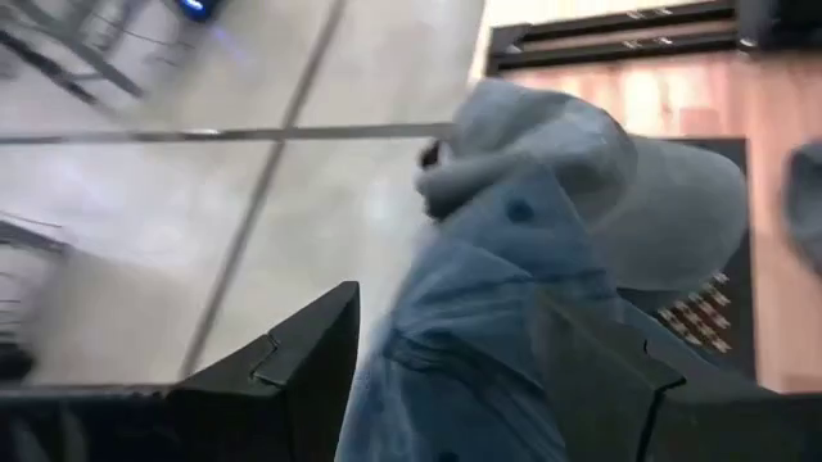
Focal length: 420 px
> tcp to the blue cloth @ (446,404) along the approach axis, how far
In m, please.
0.038 metres.
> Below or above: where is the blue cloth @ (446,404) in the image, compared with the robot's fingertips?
Below.
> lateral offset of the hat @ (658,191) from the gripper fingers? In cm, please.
13.5 centimetres right.
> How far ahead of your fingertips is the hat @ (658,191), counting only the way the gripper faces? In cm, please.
14.4 centimetres.
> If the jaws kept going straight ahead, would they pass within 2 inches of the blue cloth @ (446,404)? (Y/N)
N.
